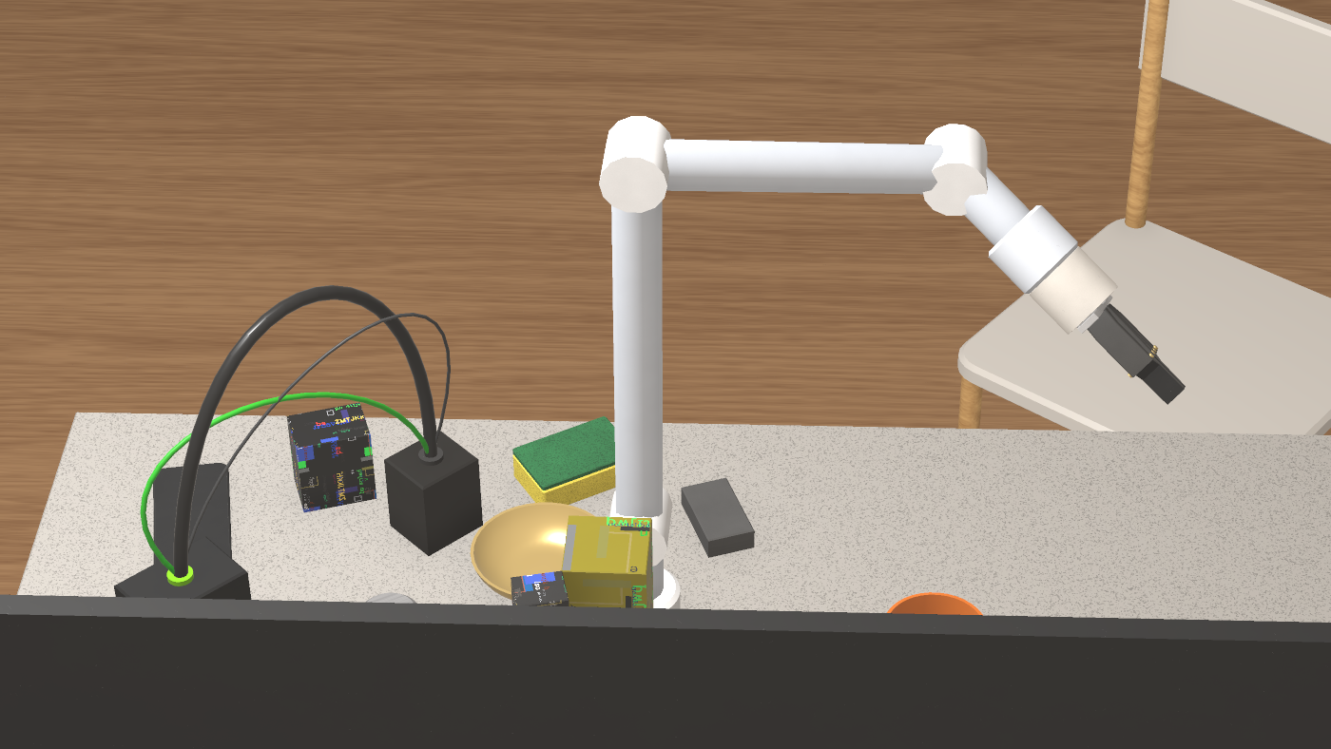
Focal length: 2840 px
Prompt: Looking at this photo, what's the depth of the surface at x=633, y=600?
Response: 2.37 m

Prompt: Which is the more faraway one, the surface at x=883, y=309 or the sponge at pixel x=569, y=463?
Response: The surface at x=883, y=309

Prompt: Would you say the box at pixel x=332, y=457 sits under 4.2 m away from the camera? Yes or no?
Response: Yes

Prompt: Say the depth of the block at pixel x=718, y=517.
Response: 2.68 m

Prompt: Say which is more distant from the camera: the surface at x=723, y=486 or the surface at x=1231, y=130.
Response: The surface at x=1231, y=130

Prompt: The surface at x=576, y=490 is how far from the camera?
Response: 2.73 m

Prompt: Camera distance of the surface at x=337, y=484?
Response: 2.72 m

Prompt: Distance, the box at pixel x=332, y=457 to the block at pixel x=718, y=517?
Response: 0.37 m

